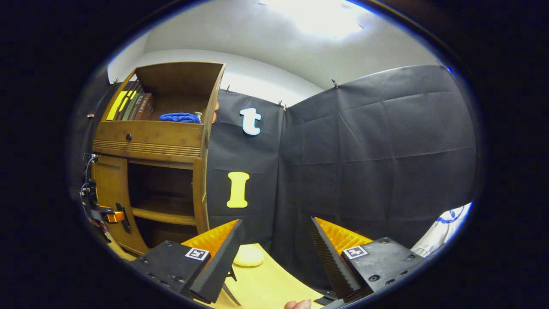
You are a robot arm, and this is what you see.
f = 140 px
I'd like to know the distance between the blue cloth @ (180, 117) and the surface at (185, 110).
Options: 9.1 cm | 79.8 cm | 38.7 cm | 18.8 cm
38.7 cm
I'd like the distance from the camera to the blue cloth @ (180, 117).
Options: 84.4 cm | 43.2 cm | 11.3 cm | 22.1 cm
43.2 cm
the surface at (212, 130) or the surface at (185, 110) nearer to camera
Options: the surface at (212, 130) | the surface at (185, 110)
the surface at (185, 110)
Which is closer: the surface at (335, 89), the surface at (300, 69)?
Options: the surface at (335, 89) | the surface at (300, 69)
the surface at (335, 89)
how far away is the surface at (298, 162) from the camera in this shot
Options: 60.6 cm | 106.1 cm | 34.6 cm
106.1 cm
Camera distance of the surface at (276, 62)?
Options: 25.6 cm | 174.7 cm | 92.1 cm | 48.6 cm
174.7 cm
Check whether the distance from the camera to the surface at (272, 152) is below 84 cm.
Options: No | Yes
No
